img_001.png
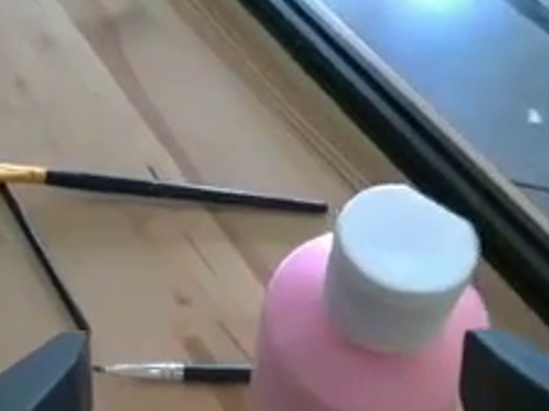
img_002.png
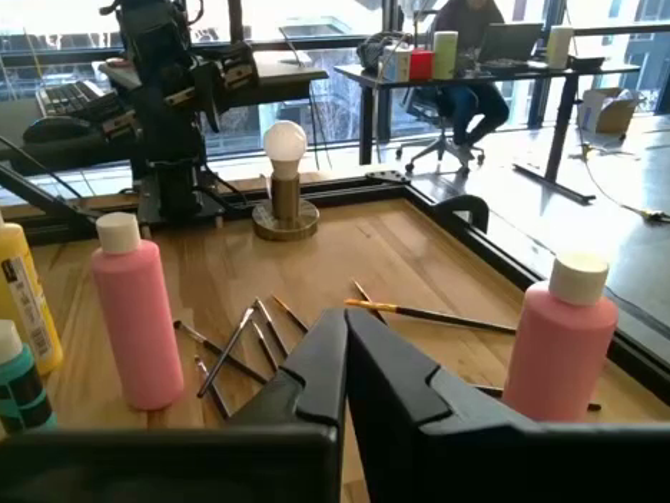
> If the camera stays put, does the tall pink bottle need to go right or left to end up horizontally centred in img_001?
left
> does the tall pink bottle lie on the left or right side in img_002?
left
